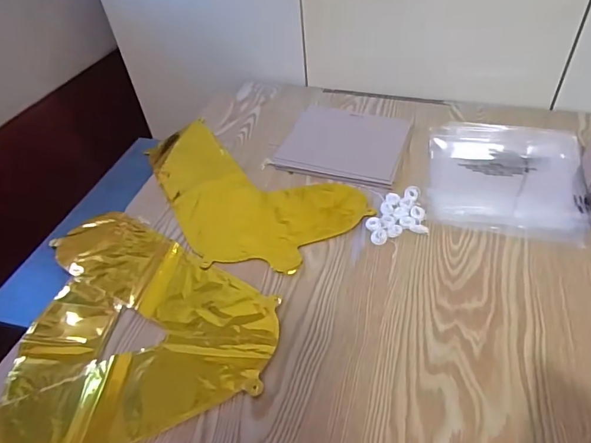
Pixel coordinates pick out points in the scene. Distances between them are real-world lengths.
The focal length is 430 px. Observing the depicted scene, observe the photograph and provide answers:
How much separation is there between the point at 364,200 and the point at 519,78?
1.294ft

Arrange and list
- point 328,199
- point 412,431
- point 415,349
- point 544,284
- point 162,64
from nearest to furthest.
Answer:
point 412,431 → point 415,349 → point 544,284 → point 328,199 → point 162,64

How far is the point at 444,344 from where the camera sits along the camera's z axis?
18.33 inches

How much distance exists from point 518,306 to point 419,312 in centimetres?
11.5

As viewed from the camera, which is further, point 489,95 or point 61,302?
point 489,95

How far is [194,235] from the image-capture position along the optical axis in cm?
60.9

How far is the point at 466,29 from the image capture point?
28.56 inches

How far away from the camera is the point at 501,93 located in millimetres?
778

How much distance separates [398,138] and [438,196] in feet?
0.535

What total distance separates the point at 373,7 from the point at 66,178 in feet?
3.022

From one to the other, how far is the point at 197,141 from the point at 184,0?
0.556 meters

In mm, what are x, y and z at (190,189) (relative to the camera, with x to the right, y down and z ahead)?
(-165, -50, 682)

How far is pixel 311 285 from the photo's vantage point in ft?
1.760

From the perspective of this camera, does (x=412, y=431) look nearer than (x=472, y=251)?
Yes

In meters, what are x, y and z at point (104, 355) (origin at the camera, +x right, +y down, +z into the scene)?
(-0.210, 0.148, 0.486)

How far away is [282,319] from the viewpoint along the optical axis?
1.658ft

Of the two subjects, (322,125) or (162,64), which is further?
(162,64)

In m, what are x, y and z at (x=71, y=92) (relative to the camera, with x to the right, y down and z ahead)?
(-0.594, -0.343, 1.161)

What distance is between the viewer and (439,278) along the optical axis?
1.739ft

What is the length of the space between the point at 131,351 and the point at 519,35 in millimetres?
758

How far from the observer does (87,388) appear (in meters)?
0.455

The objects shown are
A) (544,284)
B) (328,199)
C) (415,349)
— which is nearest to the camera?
(415,349)

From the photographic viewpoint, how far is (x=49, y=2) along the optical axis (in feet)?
3.426
